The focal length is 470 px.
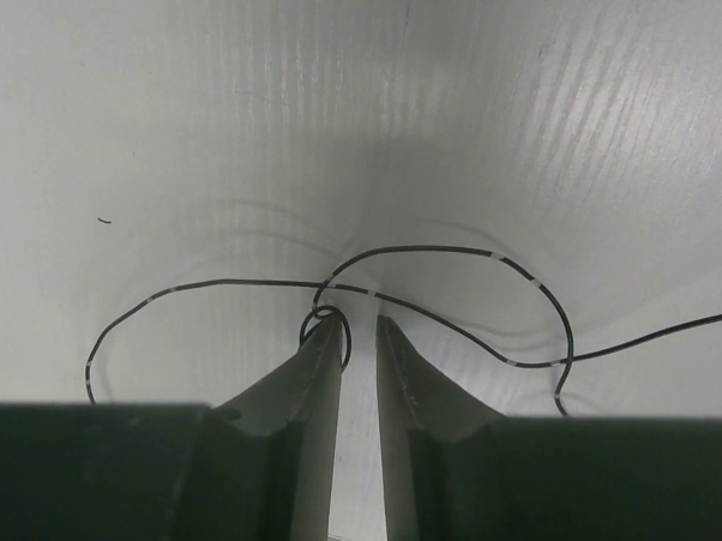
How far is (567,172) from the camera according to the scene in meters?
0.136

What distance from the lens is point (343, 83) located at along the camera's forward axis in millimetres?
138

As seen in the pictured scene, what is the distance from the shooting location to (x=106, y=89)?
0.150 meters

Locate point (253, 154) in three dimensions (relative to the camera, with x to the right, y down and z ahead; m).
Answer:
(-0.034, -0.037, 0.150)

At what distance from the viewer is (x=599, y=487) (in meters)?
0.030

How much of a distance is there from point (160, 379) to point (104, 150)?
0.300 feet

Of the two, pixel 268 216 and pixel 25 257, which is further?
pixel 25 257

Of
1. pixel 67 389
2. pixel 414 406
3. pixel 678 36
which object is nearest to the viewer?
pixel 414 406

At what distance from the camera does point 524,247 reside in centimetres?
14.6

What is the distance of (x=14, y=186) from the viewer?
6.67 inches

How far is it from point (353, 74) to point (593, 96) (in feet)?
0.220

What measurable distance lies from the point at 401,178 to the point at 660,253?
0.081 metres

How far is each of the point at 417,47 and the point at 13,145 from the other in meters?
0.143

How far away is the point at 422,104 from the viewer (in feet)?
0.447

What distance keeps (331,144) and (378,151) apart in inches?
0.58

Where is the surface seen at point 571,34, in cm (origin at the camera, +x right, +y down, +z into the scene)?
(5.6, -6.3, 12.4)

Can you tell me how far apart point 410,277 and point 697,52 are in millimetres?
98

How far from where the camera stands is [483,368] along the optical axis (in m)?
0.163

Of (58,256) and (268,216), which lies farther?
(58,256)

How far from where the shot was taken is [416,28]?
0.129 m

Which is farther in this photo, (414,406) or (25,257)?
(25,257)

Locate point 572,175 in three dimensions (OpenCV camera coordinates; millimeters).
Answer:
(62, -28, 136)

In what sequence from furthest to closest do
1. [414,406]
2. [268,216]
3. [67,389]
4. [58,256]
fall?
[67,389], [58,256], [268,216], [414,406]
